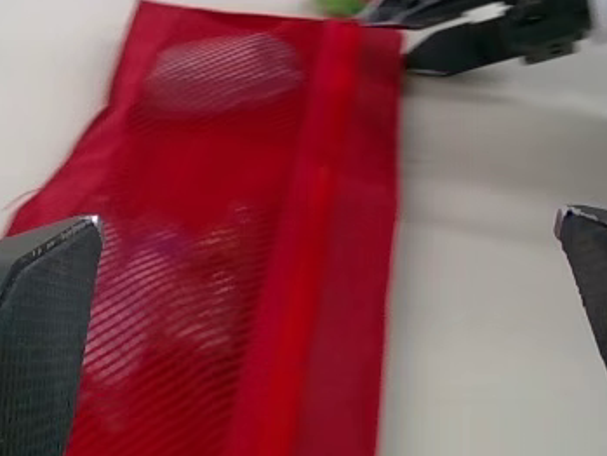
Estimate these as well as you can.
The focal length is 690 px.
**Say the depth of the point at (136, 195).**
around 32.0 cm

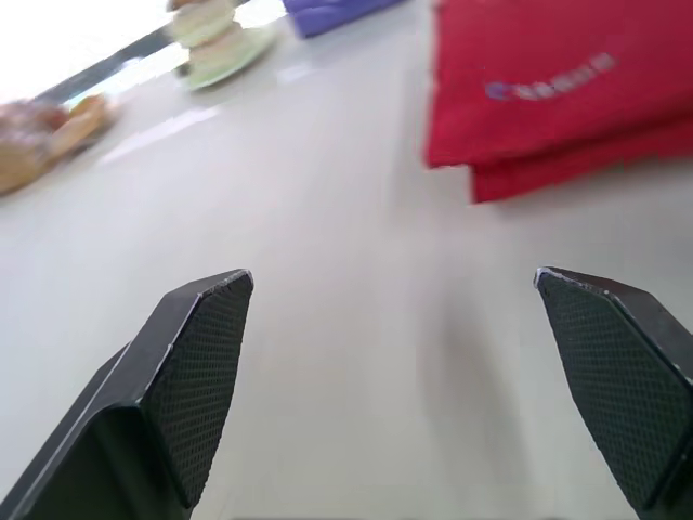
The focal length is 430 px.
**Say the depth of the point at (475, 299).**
around 15.3 cm

